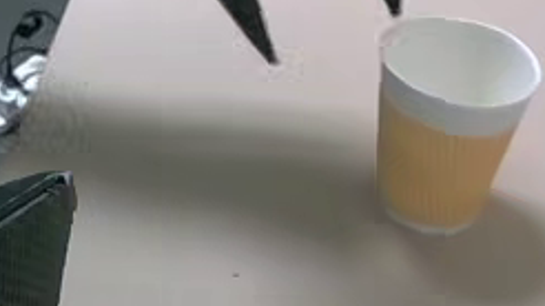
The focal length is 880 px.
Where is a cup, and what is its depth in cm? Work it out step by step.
Location: (459, 78)
Opposite edges: (455, 235), (463, 20)
Size in the image = sqrt((463 - 455)^2 + (235 - 20)^2) = 215 px
Physical size ≈ 10.2 cm
Distance from the camera = focal length * physical size / size in the image = 880 * 10.2 / 215 = 41.7 cm
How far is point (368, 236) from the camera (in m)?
0.41
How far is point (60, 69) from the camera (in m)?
0.50
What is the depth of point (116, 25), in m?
0.54
